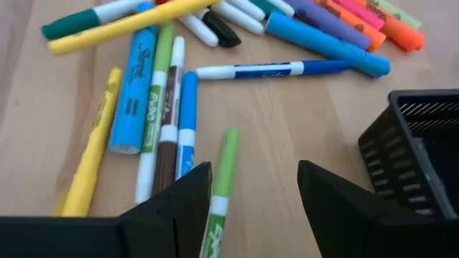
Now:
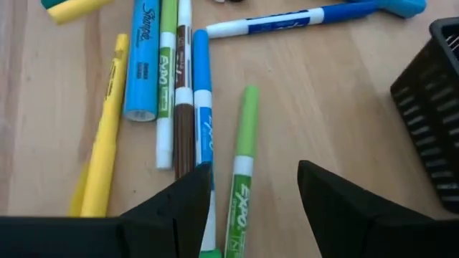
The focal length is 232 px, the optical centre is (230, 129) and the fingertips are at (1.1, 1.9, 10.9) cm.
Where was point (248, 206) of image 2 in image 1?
[221, 246]
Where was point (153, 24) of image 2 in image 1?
[147, 62]
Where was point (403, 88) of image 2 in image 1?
[369, 141]
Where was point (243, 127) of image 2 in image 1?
[222, 167]
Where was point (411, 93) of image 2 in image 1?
[375, 147]
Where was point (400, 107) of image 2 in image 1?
[366, 158]
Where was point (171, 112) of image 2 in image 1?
[155, 147]
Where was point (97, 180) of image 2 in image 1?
[75, 209]
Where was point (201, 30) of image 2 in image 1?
[191, 72]
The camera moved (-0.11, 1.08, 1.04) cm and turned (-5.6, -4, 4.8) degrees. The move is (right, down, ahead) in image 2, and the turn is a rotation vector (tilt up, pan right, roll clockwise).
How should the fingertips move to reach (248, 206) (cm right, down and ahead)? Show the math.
Same point in image 1: (221, 246)
Lens distortion: small
Corrected for the turn = (221, 246) rotated by (5.6, 4, -4.8) degrees = (246, 219)
Disparity in y = 219 - 206 = 13 px
Pixels from centre = 219 - 129 = 90 px
Depth = (focal length * move down - pixels from centre * move ahead) / disparity = (232 * 1.08 - 90 * 1.04) / 13 = (250.56 - 93.6) / 13 = 156.96 / 13 = 12.1 cm
Right of the camera = (x - centre x) * depth / focal length = (248 - 230) * 12.1 / 232 = 0.9 cm
Down from the camera = (y - centre y) * depth / focal length = (206 - 129) * 12.1 / 232 = 4.0 cm
Offset = (right, down, depth) - fingertips = (0.9, 4.0, 12.1) - (1.1, 1.9, 10.9) = (-0.2, 2.1, 1.2) cm
Would the fingertips close on that exact spot? no
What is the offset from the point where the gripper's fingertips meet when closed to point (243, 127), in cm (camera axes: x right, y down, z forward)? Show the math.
Same point in image 1: (222, 167)
Lens distortion: small
Corrected for the turn = (222, 167) rotated by (5.6, 4, -4.8) degrees = (240, 144)
Disparity in y = 144 - 127 = 17 px
Pixels from centre = 144 - 129 = 15 px
Depth = (focal length * move down - pixels from centre * move ahead) / disparity = (232 * 1.08 - 15 * 1.04) / 17 = (250.56 - 15.6) / 17 = 234.96 / 17 = 13.8 cm
Right of the camera = (x - centre x) * depth / focal length = (243 - 230) * 13.8 / 232 = 0.8 cm
Down from the camera = (y - centre y) * depth / focal length = (127 - 129) * 13.8 / 232 = -0.1 cm
Offset = (right, down, depth) - fingertips = (0.8, -0.1, 13.8) - (1.1, 1.9, 10.9) = (-0.3, -2.0, 2.9) cm
Would the fingertips close on that exact spot? no
